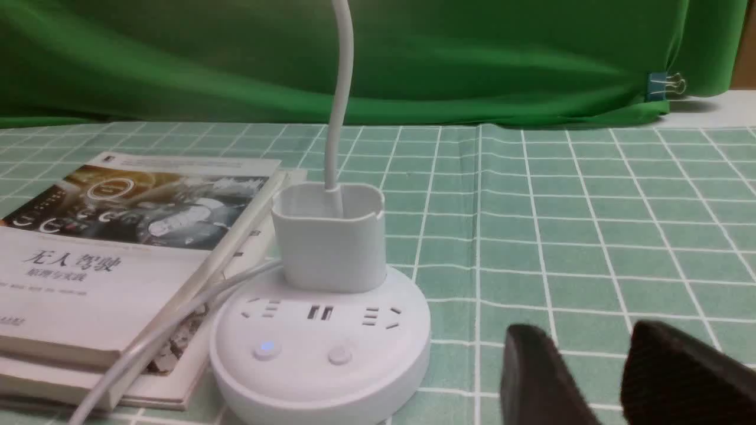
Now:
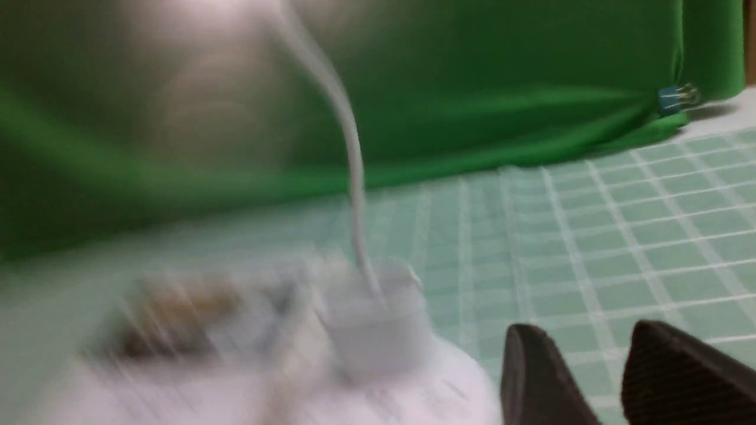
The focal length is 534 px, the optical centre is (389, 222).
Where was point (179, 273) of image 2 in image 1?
[125, 159]
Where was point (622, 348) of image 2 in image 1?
[569, 310]
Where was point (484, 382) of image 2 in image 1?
[429, 316]
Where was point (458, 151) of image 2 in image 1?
[441, 94]
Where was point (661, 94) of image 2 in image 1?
[651, 79]
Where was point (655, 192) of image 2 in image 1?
[626, 172]
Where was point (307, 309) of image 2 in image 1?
[258, 216]
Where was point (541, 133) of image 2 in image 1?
[527, 94]
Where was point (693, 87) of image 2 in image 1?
[682, 77]
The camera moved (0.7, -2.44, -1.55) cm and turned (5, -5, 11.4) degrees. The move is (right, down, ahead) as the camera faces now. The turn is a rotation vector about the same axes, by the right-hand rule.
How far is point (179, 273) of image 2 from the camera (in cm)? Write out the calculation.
In image 1: (125, 159)
Lens distortion: small
With the camera's turn undone = (125, 159) rotated by (-5, 5, -11.4) degrees = (179, 254)
Parallax in y = 254 - 273 = -19 px
Pixels from centre = 254 - 222 = 32 px
Depth = (focal length * move down - pixels from centre * move ahead) / parallax = (534 * (-2.44) - 32 * (-1.55)) / (-19) = (-1302.96 - (-49.6)) / (-19) = -1253.36 / (-19) = 66.0 cm
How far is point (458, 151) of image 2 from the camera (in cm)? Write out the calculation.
In image 1: (441, 94)
Lens distortion: small
With the camera's turn undone = (441, 94) rotated by (-5, 5, -11.4) degrees = (465, 129)
Parallax in y = 129 - 151 = -22 px
Pixels from centre = 129 - 222 = -93 px
Depth = (focal length * move down - pixels from centre * move ahead) / parallax = (534 * (-2.44) - (-93) * (-1.55)) / (-22) = (-1302.96 - 144.15) / (-22) = -1447.11 / (-22) = 65.8 cm
